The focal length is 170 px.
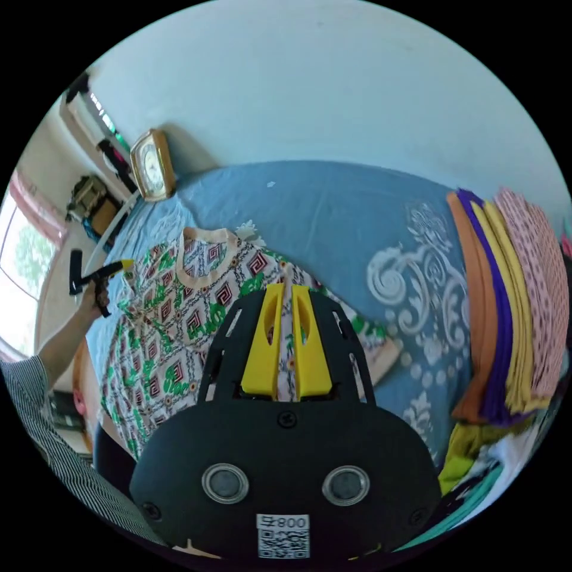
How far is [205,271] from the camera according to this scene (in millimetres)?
439

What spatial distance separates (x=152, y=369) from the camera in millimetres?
371

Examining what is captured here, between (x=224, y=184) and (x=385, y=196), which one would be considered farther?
(x=224, y=184)

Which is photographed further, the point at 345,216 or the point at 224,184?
the point at 224,184

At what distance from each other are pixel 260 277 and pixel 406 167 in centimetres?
61.2

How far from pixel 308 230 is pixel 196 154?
0.87 metres

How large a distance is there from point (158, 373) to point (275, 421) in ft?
1.71

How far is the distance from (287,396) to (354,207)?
46.2 centimetres

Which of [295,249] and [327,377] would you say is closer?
[327,377]

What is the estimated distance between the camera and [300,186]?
1.540 feet

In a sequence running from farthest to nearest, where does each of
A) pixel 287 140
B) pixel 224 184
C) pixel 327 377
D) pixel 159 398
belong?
pixel 224 184 > pixel 287 140 > pixel 159 398 > pixel 327 377

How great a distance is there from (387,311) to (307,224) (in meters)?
0.28

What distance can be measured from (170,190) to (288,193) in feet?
2.69

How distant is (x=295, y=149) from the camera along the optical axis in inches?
20.06

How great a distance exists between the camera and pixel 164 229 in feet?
2.05

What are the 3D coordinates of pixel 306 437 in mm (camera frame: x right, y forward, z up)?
(6, 40, -45)

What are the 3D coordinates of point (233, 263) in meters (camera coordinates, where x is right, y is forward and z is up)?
(-0.143, 0.417, 0.073)

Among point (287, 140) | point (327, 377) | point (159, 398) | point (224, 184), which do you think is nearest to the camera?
point (327, 377)

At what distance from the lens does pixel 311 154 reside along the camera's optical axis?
504 millimetres

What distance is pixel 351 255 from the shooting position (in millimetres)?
348

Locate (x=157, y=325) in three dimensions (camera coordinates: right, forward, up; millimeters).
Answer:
(-414, 426, -104)

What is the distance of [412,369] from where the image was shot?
0.775ft

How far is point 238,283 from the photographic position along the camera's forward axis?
1.286 ft
